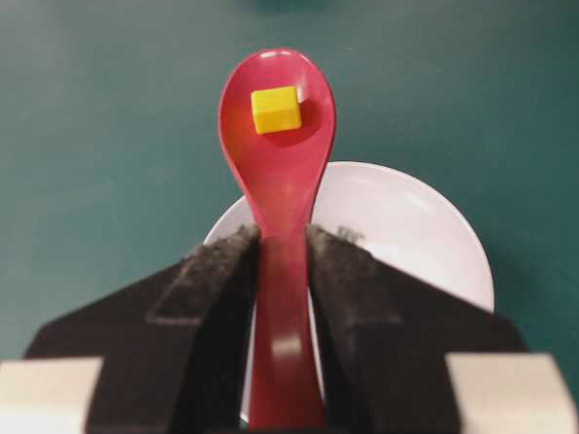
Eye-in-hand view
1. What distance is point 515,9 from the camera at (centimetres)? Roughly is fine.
about 49 cm
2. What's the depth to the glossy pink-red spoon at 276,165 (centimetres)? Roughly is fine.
about 18 cm
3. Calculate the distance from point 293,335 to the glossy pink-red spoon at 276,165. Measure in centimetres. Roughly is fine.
about 5 cm
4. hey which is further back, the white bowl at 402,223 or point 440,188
point 440,188
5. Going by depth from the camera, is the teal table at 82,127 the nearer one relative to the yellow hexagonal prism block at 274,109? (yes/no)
no
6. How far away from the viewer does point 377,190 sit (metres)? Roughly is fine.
about 0.35 m
